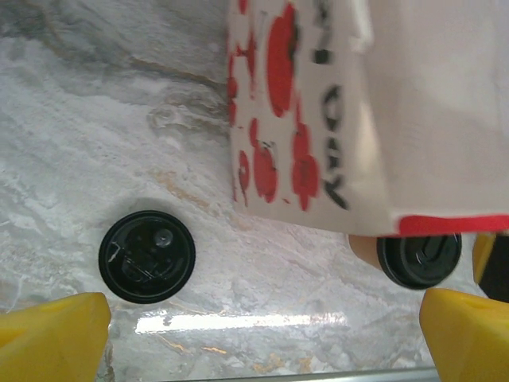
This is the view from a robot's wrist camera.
<question>For the red-printed paper bag at (368, 107) to reach the location of the black lid at (147, 252), what distances along the camera's left/right, up/down and forward/back are needed?</question>
<answer>left by 14.6 cm, down by 8.8 cm and forward by 22.3 cm</answer>
<question>At a 20 cm opening, is the black lid too wide for the gripper fingers?</question>
<answer>no</answer>
